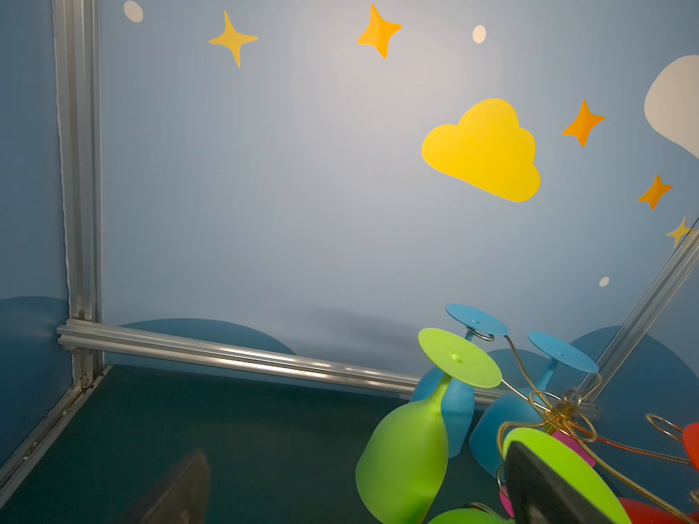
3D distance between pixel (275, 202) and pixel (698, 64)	76.8 centimetres
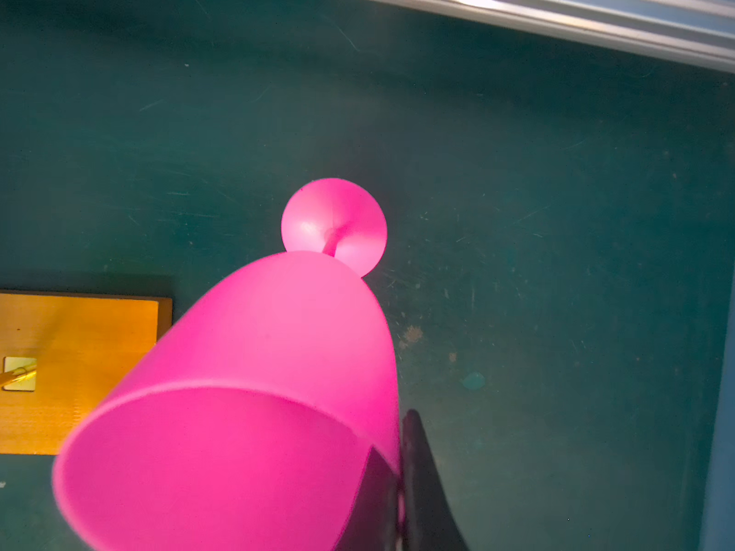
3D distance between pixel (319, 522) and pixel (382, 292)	19.1 centimetres
